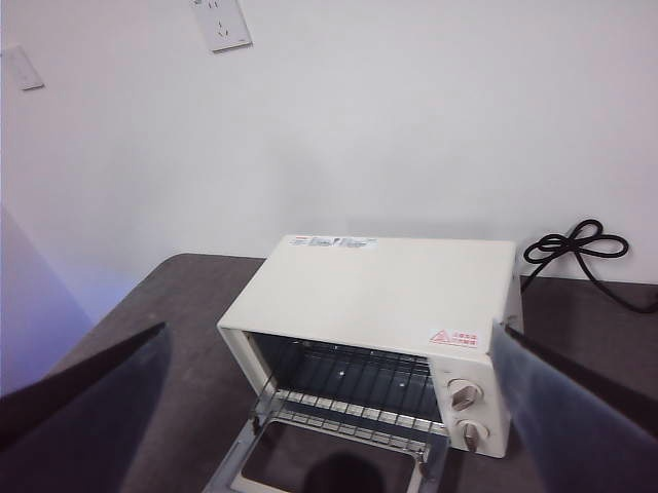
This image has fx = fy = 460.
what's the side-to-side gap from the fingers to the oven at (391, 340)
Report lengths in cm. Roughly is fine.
right: 6
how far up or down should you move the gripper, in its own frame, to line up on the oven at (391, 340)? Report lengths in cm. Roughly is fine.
down: 22
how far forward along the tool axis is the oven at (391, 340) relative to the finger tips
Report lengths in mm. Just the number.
342
